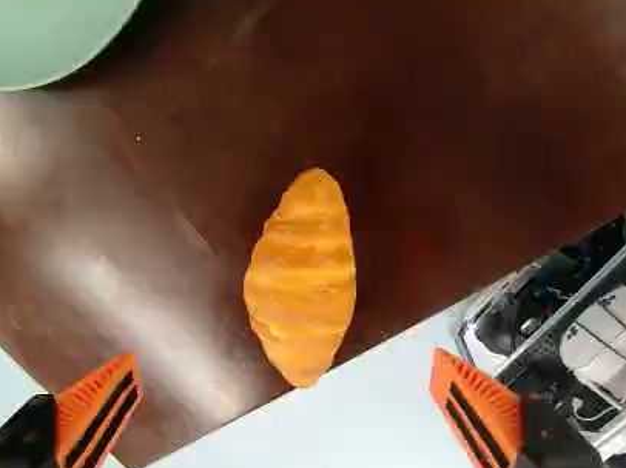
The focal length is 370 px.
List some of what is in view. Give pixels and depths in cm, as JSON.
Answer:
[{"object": "croissant", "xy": [299, 279], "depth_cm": 20.2}, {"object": "table", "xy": [424, 116], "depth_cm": 21.2}]

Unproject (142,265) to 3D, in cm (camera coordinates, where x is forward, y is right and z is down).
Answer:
(26.0, -12.4, 2.3)

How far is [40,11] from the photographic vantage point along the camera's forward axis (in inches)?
8.51

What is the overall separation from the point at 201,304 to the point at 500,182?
20.6 centimetres

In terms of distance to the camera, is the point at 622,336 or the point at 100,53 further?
the point at 622,336

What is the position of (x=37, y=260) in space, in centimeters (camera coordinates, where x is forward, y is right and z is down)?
(27.0, -21.4, 2.1)

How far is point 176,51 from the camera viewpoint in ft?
0.72

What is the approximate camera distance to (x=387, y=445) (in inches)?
46.29

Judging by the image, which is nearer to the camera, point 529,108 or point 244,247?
point 529,108

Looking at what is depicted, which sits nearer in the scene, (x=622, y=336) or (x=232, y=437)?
(x=622, y=336)

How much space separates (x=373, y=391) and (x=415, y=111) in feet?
3.52

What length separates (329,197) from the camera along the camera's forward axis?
204mm

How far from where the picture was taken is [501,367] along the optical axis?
73.9 centimetres

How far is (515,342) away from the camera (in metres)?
0.88

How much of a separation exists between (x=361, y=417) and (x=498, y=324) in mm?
530

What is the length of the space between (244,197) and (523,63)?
6.46 inches

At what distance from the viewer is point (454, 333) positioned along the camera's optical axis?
1.02 meters

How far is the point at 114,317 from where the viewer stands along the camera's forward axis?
0.28 metres
